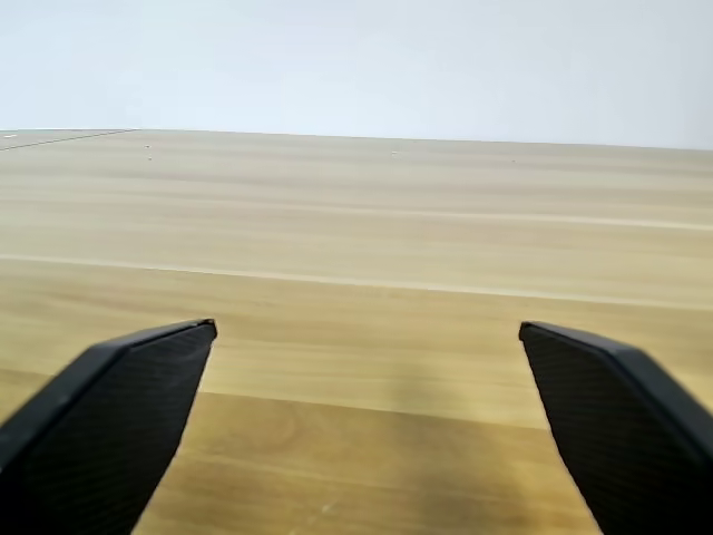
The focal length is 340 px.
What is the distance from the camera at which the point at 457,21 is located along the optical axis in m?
0.455

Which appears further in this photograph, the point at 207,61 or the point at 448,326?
the point at 207,61

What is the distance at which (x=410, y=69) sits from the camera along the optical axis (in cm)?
48.7

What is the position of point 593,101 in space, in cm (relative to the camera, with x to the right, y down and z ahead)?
(33.9, -27.1, 49.4)

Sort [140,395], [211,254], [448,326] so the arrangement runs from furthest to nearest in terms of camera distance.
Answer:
[211,254] → [448,326] → [140,395]

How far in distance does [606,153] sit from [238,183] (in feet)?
1.664

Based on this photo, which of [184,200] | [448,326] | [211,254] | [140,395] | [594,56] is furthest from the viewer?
[594,56]

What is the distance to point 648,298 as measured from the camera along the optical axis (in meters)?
0.195

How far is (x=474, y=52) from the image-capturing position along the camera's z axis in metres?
0.472

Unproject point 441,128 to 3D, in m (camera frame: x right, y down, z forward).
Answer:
(0.124, -0.247, 0.527)

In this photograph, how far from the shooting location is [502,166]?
0.427 meters

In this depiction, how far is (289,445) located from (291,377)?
31mm

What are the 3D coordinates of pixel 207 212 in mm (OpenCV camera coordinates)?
(-135, -66, 296)

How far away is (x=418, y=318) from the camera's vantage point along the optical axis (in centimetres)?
17.7

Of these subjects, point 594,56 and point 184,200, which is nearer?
point 184,200

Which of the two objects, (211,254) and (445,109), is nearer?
(211,254)

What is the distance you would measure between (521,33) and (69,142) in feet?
2.249

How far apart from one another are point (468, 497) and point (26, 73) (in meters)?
0.802

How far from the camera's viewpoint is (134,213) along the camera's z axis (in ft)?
0.955

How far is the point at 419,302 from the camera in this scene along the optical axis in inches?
7.42

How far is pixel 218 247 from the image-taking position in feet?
0.786

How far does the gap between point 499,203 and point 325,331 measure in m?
0.238

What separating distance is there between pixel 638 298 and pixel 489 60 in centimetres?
43.0
